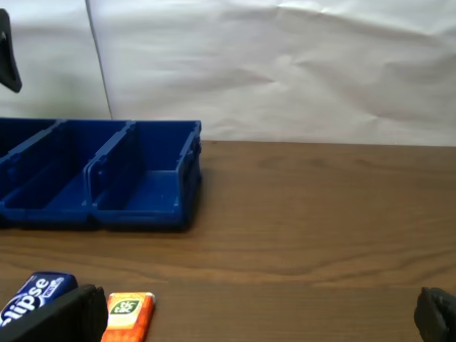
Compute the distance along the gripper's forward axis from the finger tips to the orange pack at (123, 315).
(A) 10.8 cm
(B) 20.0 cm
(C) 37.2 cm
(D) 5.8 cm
A
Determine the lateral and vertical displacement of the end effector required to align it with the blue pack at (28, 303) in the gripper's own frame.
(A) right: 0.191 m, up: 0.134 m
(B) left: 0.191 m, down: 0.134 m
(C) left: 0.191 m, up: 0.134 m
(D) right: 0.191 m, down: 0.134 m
B
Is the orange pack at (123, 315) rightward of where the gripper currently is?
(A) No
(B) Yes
A
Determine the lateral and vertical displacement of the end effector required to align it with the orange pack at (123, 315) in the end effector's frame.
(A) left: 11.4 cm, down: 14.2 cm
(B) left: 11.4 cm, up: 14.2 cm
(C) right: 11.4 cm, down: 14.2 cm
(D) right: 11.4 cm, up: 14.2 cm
A
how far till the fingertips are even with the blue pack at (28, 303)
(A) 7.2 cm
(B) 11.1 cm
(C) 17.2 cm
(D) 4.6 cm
B
